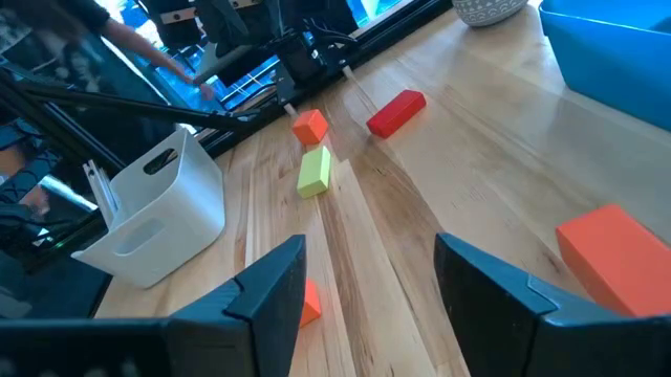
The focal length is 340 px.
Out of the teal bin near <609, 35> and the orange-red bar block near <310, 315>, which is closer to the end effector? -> Comparing distances from the fingertips to the teal bin and to the orange-red bar block near <310, 315>, the shorter one belongs to the orange-red bar block.
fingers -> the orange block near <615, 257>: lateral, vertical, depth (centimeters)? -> The three-part move needed to put the fingertips on the orange block near <615, 257> is 10.6 cm right, 2.1 cm down and 2.8 cm forward.
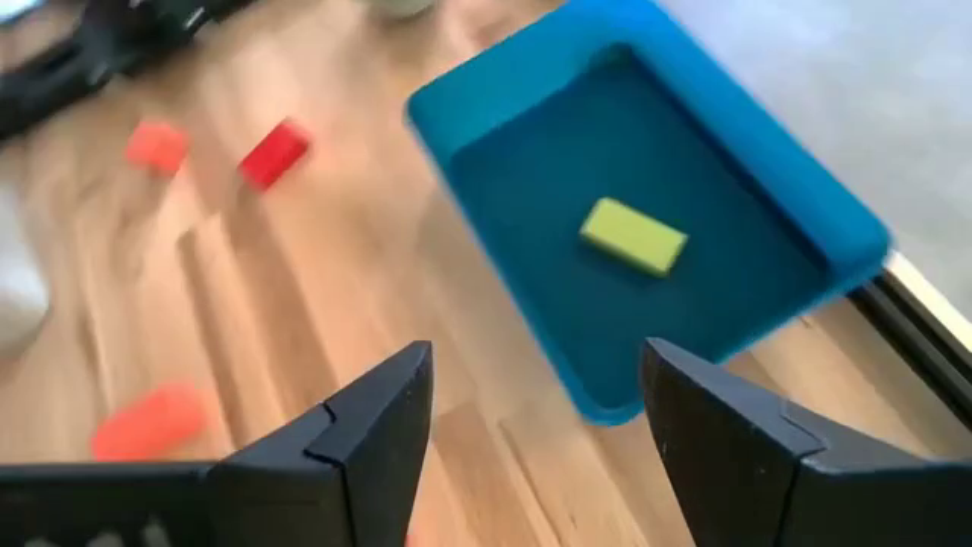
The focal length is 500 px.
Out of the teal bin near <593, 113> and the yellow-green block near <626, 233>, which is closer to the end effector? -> Comparing distances from the fingertips to the teal bin and to the yellow-green block near <626, 233>, the shorter one belongs to the yellow-green block.
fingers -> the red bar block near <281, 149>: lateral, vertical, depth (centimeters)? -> The three-part move needed to put the fingertips on the red bar block near <281, 149> is 19.0 cm left, 0.9 cm up and 32.8 cm forward.
